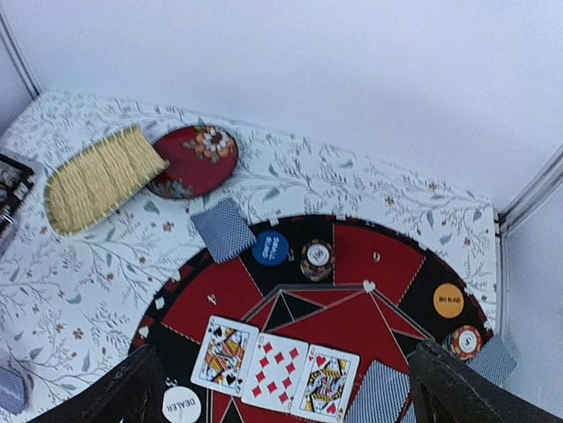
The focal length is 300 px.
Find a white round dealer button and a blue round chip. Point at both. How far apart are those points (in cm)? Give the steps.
White round dealer button: pixel (181, 406), depth ≈ 27.3 cm
Blue round chip: pixel (270, 249), depth ≈ 38.3 cm
Difference across the image ≈ 19.5 cm
Depth difference = 38.3 - 27.3 = 11.0 cm
Total distance = √(difference across the image² + depth difference²) = √(19.5² + 11.0²) = 22.4 cm
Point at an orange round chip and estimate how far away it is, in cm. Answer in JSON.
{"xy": [448, 300], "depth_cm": 34.9}
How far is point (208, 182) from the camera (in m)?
0.431
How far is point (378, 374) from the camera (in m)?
0.301
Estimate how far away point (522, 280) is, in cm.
37.3
